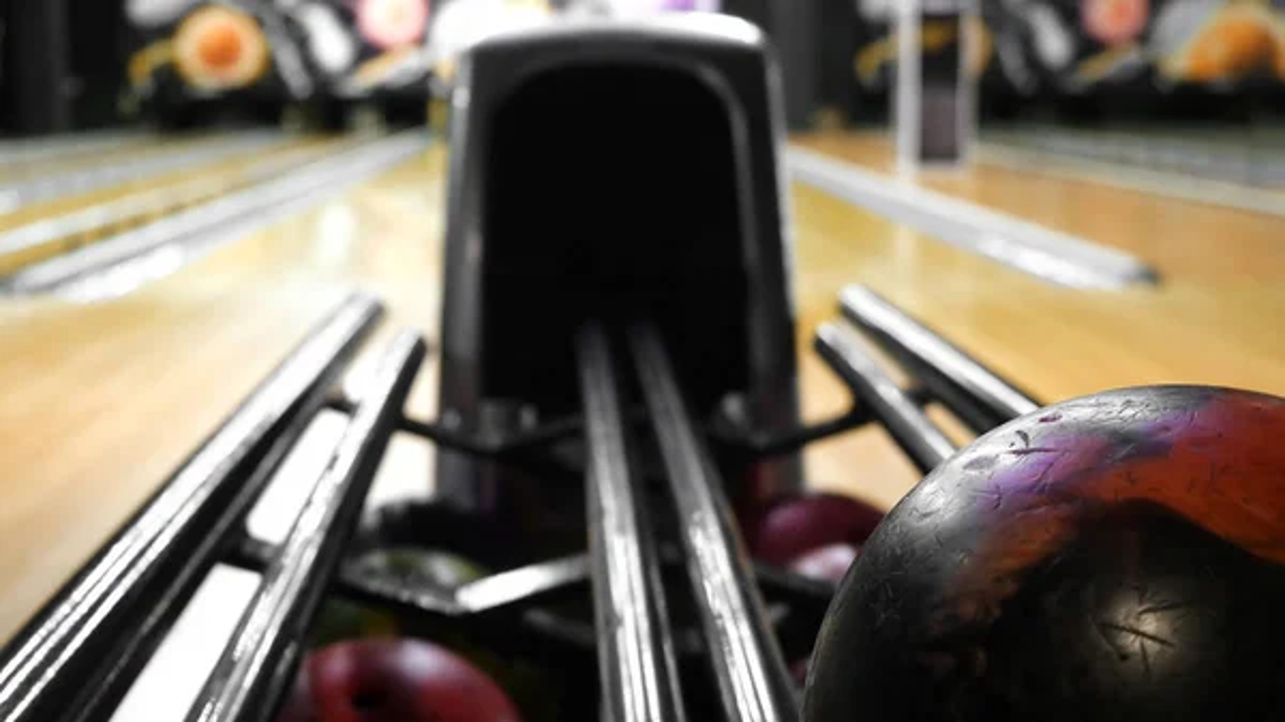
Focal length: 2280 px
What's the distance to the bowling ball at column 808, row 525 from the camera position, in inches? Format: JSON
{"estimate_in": 136.7}
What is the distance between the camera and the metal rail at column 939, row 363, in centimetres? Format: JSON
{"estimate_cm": 303.7}
